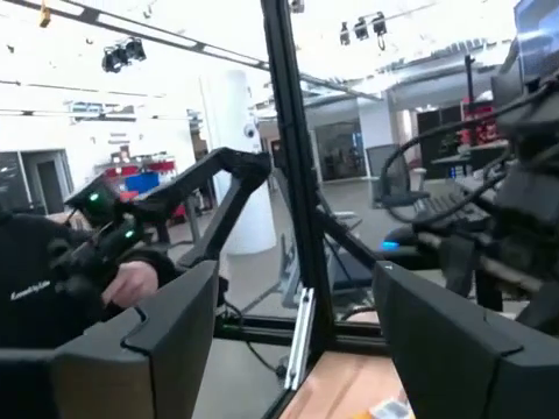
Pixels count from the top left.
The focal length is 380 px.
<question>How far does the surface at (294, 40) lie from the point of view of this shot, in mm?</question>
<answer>Estimated at 566 mm.</answer>
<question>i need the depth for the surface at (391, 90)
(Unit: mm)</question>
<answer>Estimated at 4947 mm.</answer>
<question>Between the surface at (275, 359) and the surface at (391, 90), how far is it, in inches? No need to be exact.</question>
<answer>Roughly 192 in.</answer>
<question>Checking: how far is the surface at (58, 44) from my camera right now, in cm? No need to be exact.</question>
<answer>That's 432 cm.</answer>
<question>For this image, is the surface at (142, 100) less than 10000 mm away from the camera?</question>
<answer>Yes.</answer>
